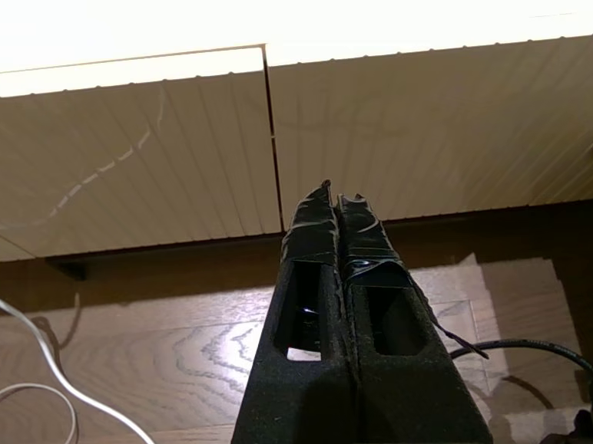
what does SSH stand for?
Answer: Secure Shell
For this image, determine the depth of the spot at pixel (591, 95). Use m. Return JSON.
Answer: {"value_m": 0.414}
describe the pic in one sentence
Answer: A black gripper with tape-wrapped fingertips points at a pale cabinet with grooved fronts standing on a wood floor.
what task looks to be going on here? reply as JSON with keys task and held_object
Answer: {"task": "unclear, gripper is pointed at a pale grooved cabinet with its fingers together", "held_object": null}
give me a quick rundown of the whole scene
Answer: The view looks down past two black gripper fingers toward a light-coloured cabinet with vertical grooves on its fronts. Below it is a shiny wood-look floor, with white cables on the left and a black cable on the right. The top of the cabinet is washed out by bright light.
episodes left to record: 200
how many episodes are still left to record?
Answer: 200 episodes
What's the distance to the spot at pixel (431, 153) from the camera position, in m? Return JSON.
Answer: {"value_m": 0.482}
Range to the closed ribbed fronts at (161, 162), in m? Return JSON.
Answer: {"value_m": 0.455}
